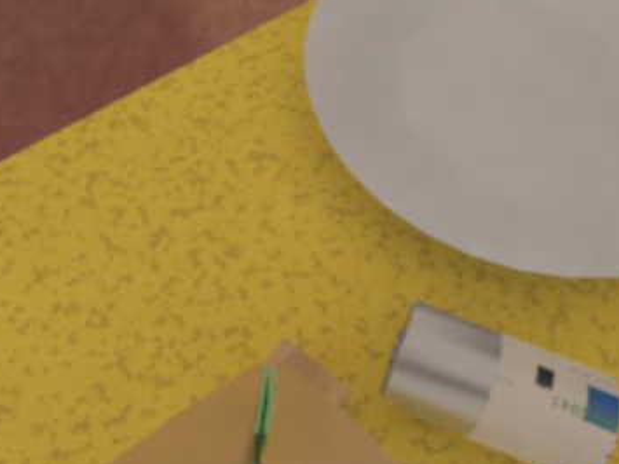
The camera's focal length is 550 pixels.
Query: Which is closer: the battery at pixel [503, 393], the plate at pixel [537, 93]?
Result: The battery.
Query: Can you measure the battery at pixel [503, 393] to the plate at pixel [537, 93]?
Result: 13.9 cm.
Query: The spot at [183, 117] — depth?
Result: 23.1 cm.
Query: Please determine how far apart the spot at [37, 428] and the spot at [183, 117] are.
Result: 12.8 cm.
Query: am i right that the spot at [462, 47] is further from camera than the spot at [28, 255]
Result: Yes.
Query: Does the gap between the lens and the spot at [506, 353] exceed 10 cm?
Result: Yes.
